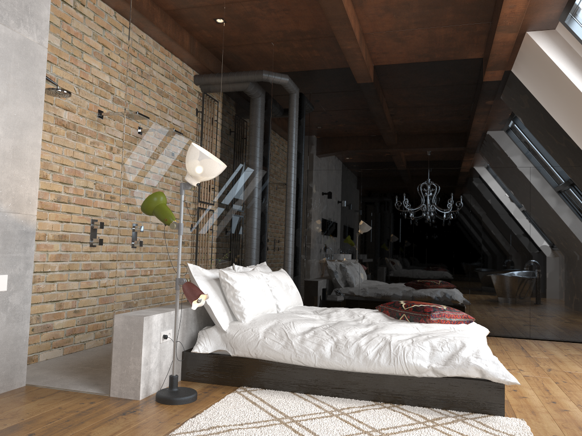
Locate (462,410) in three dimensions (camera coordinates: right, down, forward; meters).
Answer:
(1.01, 1.14, 2.97)

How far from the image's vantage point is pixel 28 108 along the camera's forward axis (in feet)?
10.6

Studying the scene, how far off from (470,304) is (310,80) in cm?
352

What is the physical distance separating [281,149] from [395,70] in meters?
1.80

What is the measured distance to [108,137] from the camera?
4700 mm

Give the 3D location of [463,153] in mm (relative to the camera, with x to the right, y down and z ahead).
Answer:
(2107, -788, 6157)

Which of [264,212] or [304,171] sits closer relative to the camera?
[264,212]

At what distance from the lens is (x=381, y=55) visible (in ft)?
20.4

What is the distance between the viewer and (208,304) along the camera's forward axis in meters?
3.51

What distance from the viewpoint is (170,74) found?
372 cm

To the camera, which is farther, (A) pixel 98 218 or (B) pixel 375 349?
(A) pixel 98 218

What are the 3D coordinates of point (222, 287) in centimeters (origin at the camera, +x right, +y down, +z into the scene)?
(-49, 50, 364)

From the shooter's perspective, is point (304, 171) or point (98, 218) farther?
point (304, 171)

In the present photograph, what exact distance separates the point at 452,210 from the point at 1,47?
4.93 metres

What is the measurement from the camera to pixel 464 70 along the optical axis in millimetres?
6222

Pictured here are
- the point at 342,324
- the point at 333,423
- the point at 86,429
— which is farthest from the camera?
the point at 342,324

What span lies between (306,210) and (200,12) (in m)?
3.11

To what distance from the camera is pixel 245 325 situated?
3.49 m

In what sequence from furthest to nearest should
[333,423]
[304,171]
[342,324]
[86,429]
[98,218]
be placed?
[304,171] → [98,218] → [342,324] → [333,423] → [86,429]

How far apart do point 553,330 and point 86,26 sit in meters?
5.77

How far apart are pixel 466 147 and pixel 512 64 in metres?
1.07

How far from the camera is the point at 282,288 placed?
444 cm

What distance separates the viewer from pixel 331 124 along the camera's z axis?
665cm
